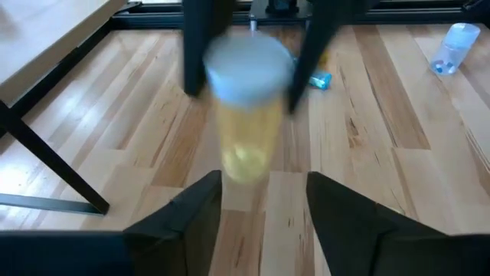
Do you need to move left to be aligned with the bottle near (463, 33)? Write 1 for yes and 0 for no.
0
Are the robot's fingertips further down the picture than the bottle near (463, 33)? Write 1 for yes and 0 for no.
1
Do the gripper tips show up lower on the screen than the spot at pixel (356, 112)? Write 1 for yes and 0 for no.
1
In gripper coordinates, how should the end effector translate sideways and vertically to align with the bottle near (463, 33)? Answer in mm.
right: 268mm / up: 76mm
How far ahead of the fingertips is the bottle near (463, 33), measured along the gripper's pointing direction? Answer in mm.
about 248mm
